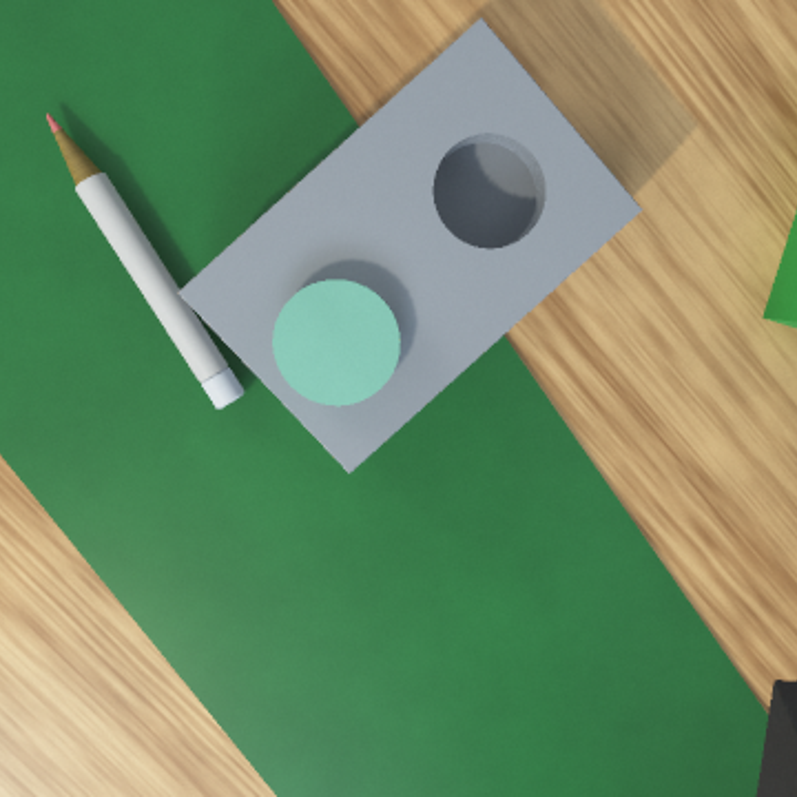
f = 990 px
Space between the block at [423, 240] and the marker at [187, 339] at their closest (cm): 0.6
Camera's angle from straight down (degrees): 7
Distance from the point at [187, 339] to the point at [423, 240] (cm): 10.9
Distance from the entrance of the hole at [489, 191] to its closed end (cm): 2.7
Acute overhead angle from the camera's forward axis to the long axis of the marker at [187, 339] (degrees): 31
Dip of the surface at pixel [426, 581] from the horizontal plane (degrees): 0
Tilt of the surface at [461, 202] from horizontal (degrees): 0
